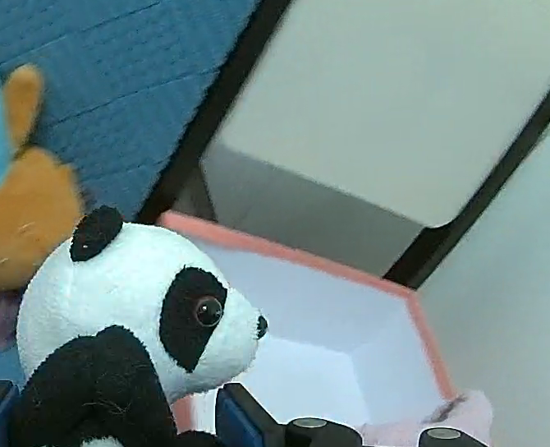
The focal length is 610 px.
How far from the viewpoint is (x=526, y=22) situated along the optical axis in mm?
552

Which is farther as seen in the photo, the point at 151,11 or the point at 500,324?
the point at 500,324

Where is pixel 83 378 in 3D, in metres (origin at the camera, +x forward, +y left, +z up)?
(0.116, 0.037, -0.031)

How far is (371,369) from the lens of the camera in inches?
24.96

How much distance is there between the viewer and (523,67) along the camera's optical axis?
0.586 m

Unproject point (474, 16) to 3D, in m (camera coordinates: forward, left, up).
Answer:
(0.529, -0.191, 0.189)

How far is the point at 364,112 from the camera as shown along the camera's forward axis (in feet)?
1.847

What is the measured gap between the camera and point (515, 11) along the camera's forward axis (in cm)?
53.9

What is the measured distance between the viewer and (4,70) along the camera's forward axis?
0.401 meters

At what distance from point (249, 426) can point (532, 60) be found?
58.5cm

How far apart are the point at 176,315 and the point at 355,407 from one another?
0.497 meters

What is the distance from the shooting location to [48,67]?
405mm

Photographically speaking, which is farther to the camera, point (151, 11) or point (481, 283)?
point (481, 283)

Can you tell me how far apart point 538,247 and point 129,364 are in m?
0.639

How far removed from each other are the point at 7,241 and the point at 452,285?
0.552m

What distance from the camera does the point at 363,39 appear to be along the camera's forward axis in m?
0.514

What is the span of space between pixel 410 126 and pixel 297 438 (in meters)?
0.519

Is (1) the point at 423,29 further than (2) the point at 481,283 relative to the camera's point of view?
No

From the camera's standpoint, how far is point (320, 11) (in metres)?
0.484

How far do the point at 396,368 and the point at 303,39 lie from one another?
33.7 cm

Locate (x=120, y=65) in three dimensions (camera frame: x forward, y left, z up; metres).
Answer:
(0.413, 0.105, 0.112)
